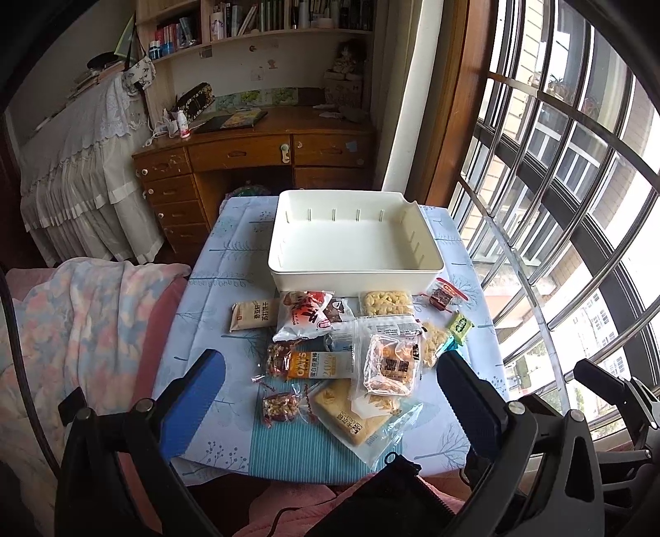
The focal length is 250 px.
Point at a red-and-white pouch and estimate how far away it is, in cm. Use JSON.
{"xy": [305, 316], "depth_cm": 36.6}
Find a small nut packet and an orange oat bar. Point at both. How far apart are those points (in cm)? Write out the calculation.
Small nut packet: pixel (281, 407), depth ≈ 32.4 cm
Orange oat bar: pixel (318, 366), depth ≈ 36.4 cm
Difference in the image plane ≈ 7.3 cm
Depth difference = 36.4 - 32.4 = 4.0 cm
Straight-line distance = √(difference in the image plane² + depth difference²) = √(7.3² + 4.0²) = 8.3 cm
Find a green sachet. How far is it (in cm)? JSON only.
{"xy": [461, 325], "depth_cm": 42.7}
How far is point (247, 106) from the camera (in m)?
1.180
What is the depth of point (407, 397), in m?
0.355
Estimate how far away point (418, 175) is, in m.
0.824
